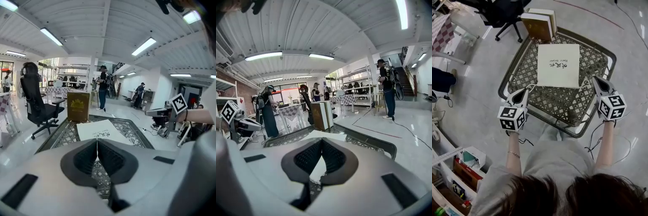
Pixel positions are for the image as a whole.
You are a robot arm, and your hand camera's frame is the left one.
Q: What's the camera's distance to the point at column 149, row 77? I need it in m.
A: 3.80 m
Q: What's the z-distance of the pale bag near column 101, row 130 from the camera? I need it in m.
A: 0.40 m
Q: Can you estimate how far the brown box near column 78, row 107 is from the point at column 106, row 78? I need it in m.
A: 2.02 m
